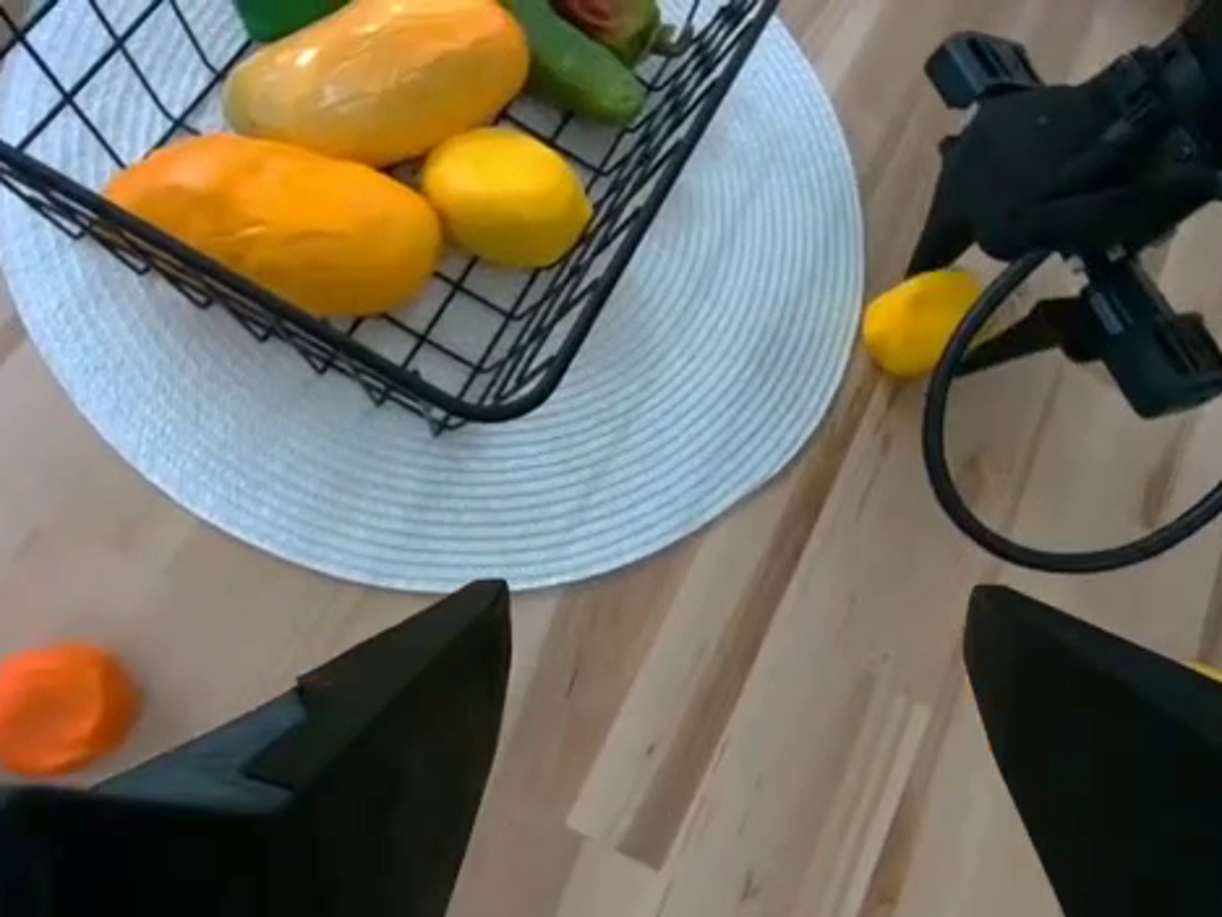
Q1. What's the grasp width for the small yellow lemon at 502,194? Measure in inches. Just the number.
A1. 2.4

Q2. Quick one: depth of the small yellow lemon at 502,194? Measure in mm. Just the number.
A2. 325

